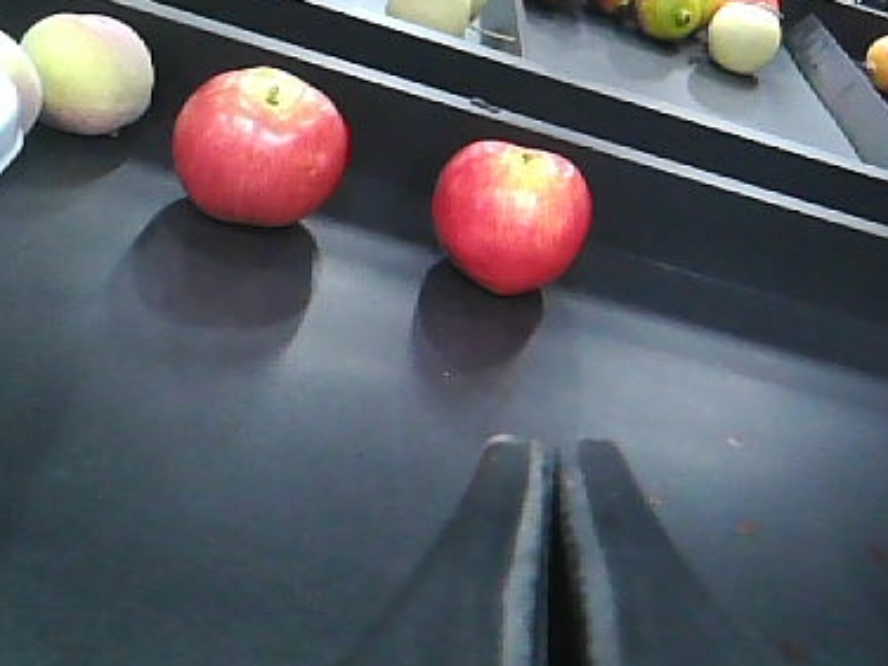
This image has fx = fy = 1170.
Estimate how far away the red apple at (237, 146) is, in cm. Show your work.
Actual size ≈ 9.9 cm
Endpoints: (173, 146), (348, 146)
Apparent size = 348 - 173 = 175 px
Distance = focal length * actual size / apparent size = 1170 * 9.9 / 175 = 66.2 cm
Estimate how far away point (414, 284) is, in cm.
70.9
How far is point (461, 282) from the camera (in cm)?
73.2
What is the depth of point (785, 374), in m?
0.758
